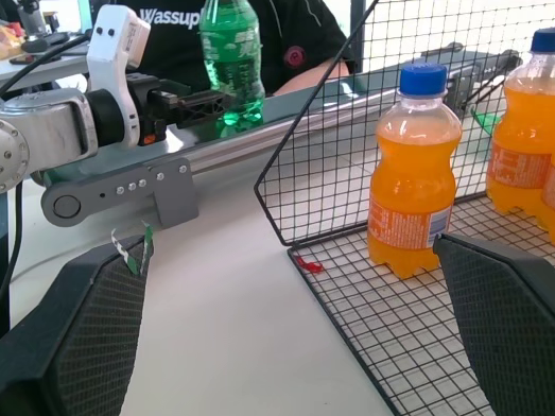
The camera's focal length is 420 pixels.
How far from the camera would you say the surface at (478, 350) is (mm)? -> 85 millimetres, roughly.
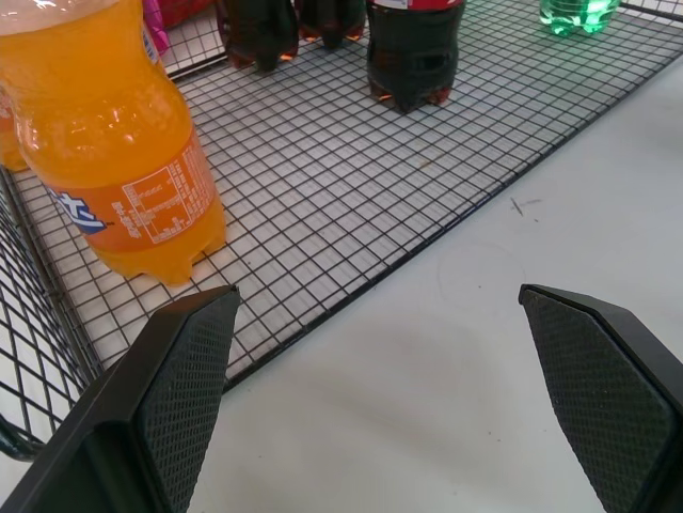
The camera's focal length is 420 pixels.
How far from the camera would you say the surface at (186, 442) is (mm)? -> 72 millimetres, roughly.
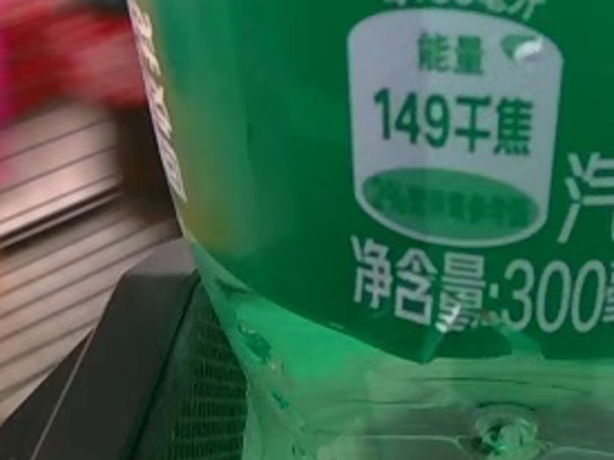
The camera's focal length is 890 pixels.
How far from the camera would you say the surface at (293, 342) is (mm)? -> 68 millimetres, roughly.
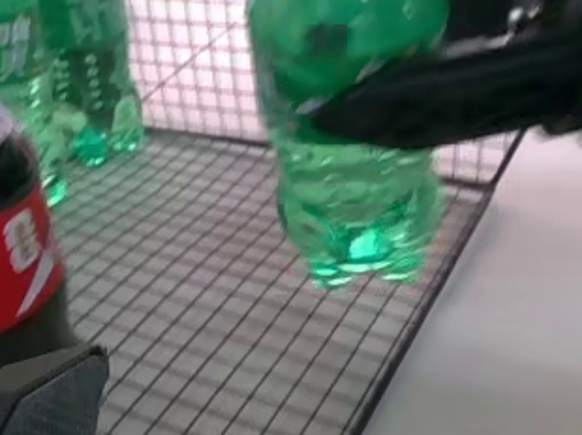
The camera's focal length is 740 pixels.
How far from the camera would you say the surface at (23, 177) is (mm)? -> 201 millimetres, roughly.
